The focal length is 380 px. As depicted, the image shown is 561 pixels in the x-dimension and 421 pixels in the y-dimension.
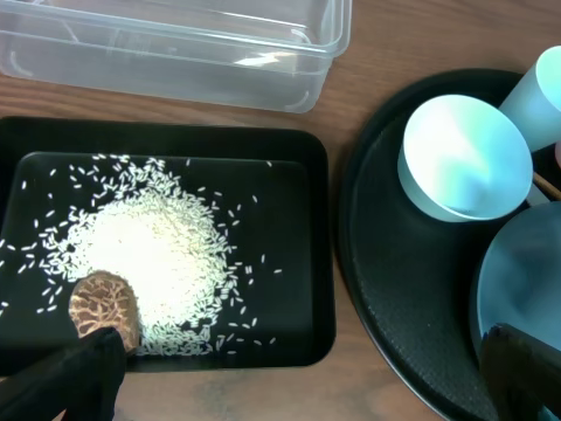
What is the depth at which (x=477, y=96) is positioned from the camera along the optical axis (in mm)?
395

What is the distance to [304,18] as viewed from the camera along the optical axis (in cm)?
40.4

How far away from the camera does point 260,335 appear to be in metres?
0.302

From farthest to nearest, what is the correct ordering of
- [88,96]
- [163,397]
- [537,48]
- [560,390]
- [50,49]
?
[537,48]
[88,96]
[50,49]
[163,397]
[560,390]

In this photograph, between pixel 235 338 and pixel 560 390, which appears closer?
pixel 560 390

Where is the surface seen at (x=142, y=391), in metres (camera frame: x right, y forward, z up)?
(-0.102, 0.285, -0.133)

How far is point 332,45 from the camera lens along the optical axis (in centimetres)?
28.0

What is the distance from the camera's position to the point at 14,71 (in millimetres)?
353

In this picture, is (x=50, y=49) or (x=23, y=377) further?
(x=50, y=49)

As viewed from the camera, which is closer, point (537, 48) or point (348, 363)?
point (348, 363)

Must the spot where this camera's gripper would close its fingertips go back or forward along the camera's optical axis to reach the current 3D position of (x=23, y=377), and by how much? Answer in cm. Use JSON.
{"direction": "back", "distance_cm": 2.5}

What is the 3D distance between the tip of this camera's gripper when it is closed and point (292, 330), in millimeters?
219

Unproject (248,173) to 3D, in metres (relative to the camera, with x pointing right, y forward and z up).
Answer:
(-0.028, 0.346, 0.033)

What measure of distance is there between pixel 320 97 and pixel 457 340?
260 mm

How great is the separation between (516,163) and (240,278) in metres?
0.266

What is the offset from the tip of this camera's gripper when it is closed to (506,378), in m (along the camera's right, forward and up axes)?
(0.045, -0.014, -0.004)

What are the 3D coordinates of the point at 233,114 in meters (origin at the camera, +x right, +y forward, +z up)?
(-0.045, 0.368, 0.093)

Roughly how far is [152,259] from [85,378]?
0.783ft

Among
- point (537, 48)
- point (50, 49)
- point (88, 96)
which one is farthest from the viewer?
point (537, 48)

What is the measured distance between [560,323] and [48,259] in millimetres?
427

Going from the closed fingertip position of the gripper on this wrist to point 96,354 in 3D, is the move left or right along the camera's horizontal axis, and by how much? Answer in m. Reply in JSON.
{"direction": "left", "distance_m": 0.046}

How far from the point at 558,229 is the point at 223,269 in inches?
11.10

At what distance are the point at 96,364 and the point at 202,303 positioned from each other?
224 millimetres

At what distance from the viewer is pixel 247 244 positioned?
1.063ft

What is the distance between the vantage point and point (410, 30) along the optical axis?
0.425 m

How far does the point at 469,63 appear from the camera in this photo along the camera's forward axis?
417mm

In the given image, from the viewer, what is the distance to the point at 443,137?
1.160ft
